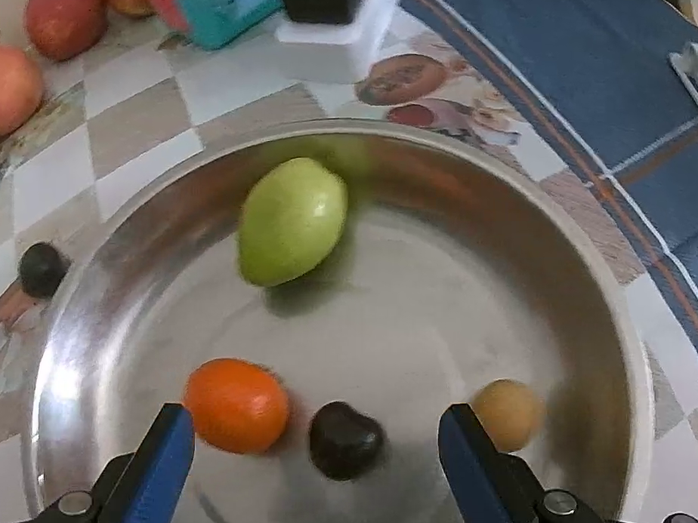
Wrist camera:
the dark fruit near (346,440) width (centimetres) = 2.5
